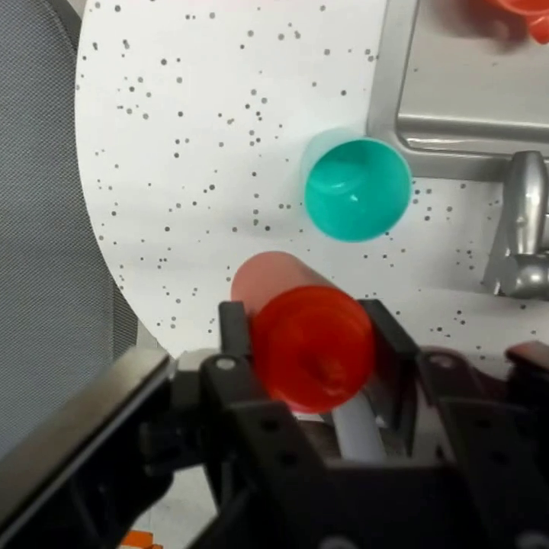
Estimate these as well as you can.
### Jaw opening for the green cup?
a: 4.7 centimeters
b: 2.3 centimeters
a

### What distance is there between the red sauce bottle near [313, 361] and the counter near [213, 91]?
a: 20.0 centimeters
b: 10.0 centimeters
a

### Give an estimate of the distance between the green cup near [357, 191] and the sink near [393, 69].
a: 7.9 centimeters
b: 3.8 centimeters
c: 5.5 centimeters
d: 11.4 centimeters
a

